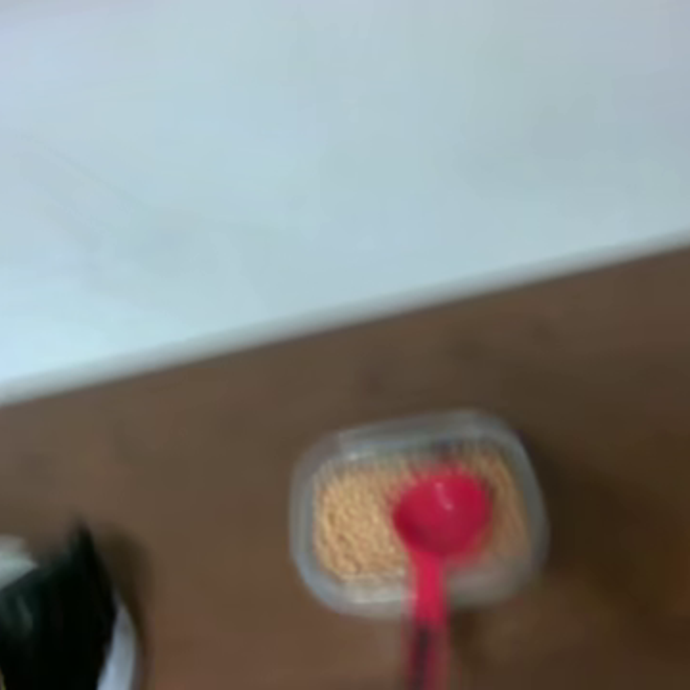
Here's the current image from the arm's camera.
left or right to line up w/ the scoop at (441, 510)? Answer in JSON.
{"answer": "right"}

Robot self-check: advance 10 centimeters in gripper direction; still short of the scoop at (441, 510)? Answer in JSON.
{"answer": true}

